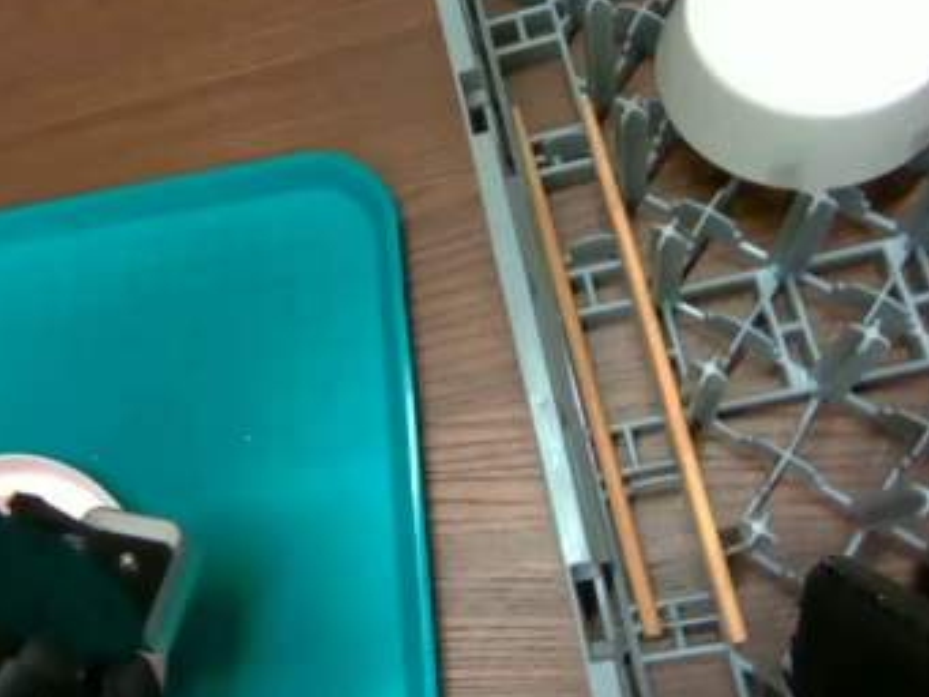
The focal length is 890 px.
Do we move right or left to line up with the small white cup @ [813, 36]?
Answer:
right
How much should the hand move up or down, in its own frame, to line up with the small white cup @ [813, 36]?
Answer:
up: 0.018 metres
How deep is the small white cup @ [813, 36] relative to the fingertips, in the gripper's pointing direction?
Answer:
0.263 metres
